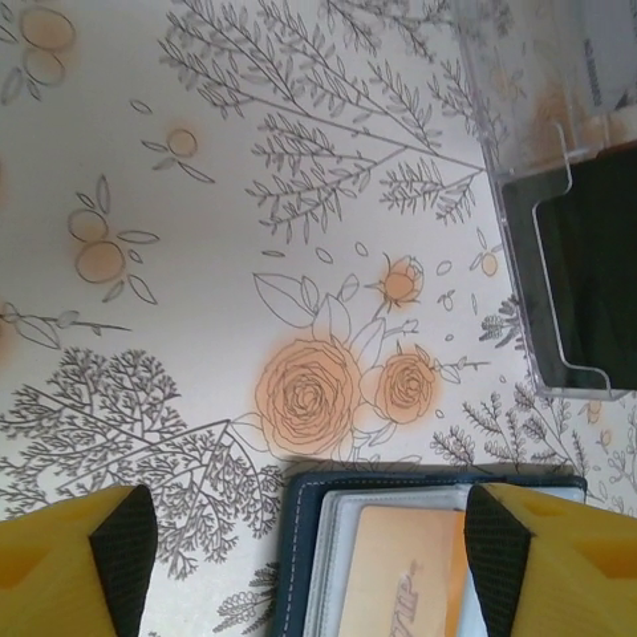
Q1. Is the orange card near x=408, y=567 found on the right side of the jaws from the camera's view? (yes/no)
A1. Yes

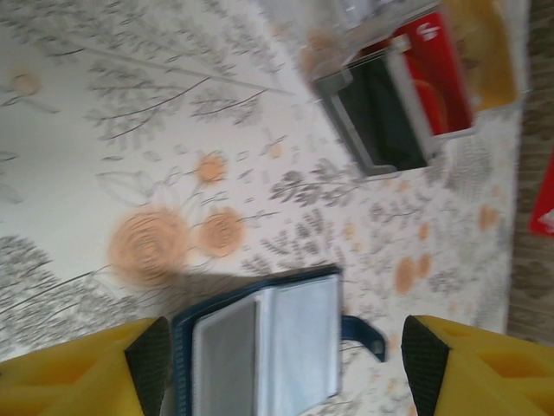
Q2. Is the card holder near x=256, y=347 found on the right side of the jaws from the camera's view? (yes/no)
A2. No

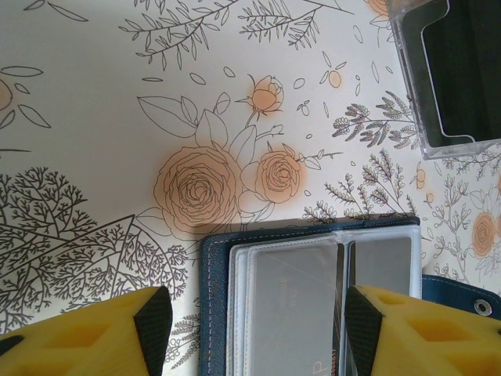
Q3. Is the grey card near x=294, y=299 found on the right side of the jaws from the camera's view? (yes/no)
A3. Yes

